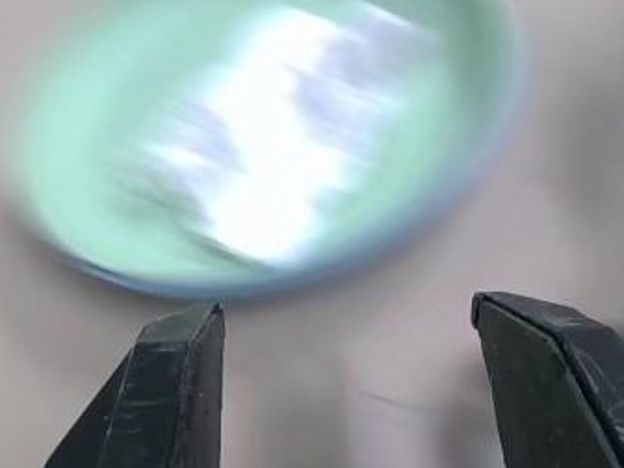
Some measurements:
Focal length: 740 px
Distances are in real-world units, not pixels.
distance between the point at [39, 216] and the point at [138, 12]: 11.4 cm.
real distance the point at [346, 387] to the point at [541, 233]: 7.7 cm.
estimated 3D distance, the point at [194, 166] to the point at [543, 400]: 18.3 cm.
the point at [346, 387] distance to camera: 20.8 cm.
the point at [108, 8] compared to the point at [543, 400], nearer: The point at [543, 400].
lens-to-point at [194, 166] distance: 24.9 cm.
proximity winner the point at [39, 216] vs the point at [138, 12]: The point at [39, 216].
